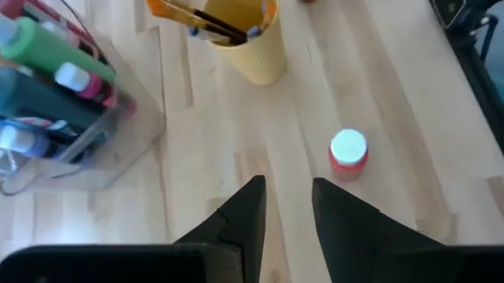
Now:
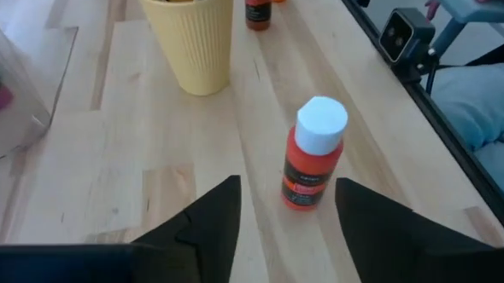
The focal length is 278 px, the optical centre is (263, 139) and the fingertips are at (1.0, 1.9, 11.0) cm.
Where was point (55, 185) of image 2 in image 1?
[182, 166]
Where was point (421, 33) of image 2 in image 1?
[474, 1]
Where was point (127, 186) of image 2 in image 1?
[225, 165]
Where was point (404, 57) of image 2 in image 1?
[456, 24]
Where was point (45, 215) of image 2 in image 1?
[183, 187]
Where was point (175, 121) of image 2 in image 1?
[248, 110]
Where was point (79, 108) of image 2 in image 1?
[180, 106]
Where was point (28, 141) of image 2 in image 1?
[157, 135]
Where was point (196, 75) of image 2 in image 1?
[259, 72]
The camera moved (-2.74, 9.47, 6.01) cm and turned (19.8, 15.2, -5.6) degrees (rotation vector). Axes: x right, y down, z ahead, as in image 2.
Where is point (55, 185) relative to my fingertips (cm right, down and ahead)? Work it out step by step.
Match in image 1: (182, 166)
Lens distortion: small
Corrected for the turn = (182, 166) rotated by (-19.8, -15.2, 5.6) degrees = (70, 268)
Parallax in y = 268 - 185 = 83 px
Pixels from centre = 268 - 139 = 129 px
Depth = (focal length × move down - pixels from centre × move ahead) / parallax = (278 × 9.47 - 129 × 6.01) / 83 = (2632.66 - 775.29) / 83 = 1857.37 / 83 = 22.4 cm
Right of the camera ≈ -17.1 cm
Down from the camera ≈ 3.7 cm
Offset = (right, down, depth) - fingertips = (-17.1, 3.7, 22.4) - (1.0, 1.9, 11.0) = (-18.1, 1.8, 11.4) cm
Between the fingers? no
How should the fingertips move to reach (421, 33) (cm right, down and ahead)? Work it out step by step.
Match in image 1: (474, 1)
Lens distortion: small
Corrected for the turn = (474, 1) rotated by (-19.8, -15.2, 5.6) degrees = (369, 131)
Parallax in y = 131 - 33 = 98 px
Pixels from centre = 131 - 139 = -8 px
Depth = (focal length × move down - pixels from centre × move ahead) / parallax = (278 × 9.47 - (-8) × 6.01) / 98 = (2632.66 - (-48.08)) / 98 = 2680.74 / 98 = 27.4 cm
Right of the camera ≈ 15.8 cm
Down from the camera ≈ -10.6 cm
Offset = (right, down, depth) - fingertips = (15.8, -10.6, 27.4) - (1.0, 1.9, 11.0) = (14.8, -12.5, 16.4) cm
Between the fingers? no
